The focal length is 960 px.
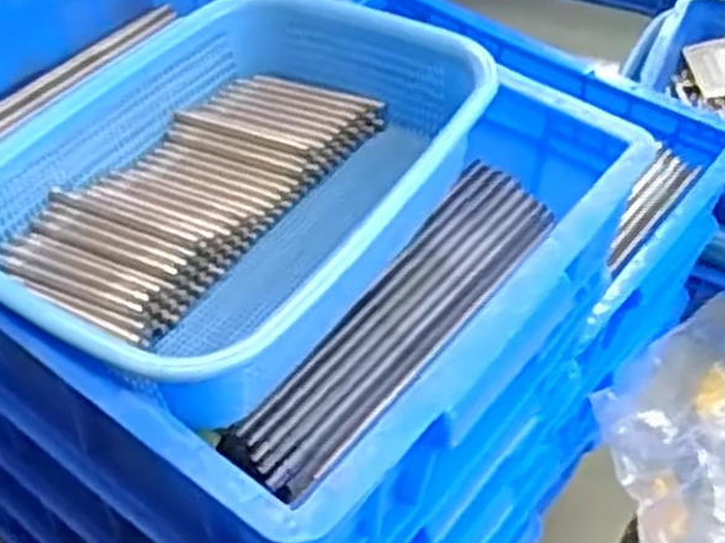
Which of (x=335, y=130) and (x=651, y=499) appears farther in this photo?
(x=651, y=499)

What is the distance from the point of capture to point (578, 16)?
1.57 metres

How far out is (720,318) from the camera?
1019mm

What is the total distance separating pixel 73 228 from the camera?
1.681 ft

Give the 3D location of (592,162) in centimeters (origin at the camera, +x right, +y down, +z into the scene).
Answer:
(12.8, -6.1, 54.7)

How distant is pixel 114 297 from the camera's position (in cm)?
47.1

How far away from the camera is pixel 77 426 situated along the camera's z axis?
498 millimetres

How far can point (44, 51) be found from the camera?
653 mm

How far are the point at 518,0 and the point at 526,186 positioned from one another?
1.10m

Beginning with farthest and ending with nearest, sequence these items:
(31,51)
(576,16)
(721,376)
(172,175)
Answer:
(576,16), (721,376), (31,51), (172,175)

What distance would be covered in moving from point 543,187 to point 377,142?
0.11 metres

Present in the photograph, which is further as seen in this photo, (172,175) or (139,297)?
(172,175)

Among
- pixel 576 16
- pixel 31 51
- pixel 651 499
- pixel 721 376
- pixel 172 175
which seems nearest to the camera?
pixel 172 175

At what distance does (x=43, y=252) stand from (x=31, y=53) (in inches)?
8.01

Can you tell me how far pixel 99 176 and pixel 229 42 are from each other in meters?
0.13

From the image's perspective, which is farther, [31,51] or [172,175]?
[31,51]

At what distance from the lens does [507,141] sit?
562mm

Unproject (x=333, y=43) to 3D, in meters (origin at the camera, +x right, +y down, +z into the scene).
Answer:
(-0.019, -0.143, 0.599)

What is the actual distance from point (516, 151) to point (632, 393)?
1.357 ft

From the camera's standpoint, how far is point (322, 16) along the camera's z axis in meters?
0.59

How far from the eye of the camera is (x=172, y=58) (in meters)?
0.58

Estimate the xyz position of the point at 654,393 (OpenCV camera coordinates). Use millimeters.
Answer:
(284, 119, 956)

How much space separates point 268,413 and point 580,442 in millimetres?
470
